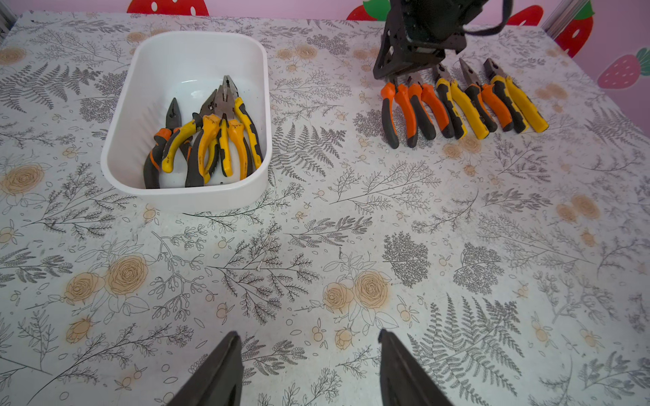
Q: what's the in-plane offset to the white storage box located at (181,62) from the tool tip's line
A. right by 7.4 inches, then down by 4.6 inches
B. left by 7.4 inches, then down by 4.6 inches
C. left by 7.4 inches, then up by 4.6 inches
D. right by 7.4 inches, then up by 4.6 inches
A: C. left by 7.4 inches, then up by 4.6 inches
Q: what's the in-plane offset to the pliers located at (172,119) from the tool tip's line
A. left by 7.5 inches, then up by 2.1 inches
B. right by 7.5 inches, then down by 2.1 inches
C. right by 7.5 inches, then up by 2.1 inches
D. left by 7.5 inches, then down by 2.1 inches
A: A. left by 7.5 inches, then up by 2.1 inches
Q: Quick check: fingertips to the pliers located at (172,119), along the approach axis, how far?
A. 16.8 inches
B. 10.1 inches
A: B. 10.1 inches
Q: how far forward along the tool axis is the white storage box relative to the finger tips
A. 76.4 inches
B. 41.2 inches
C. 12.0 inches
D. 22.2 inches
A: C. 12.0 inches
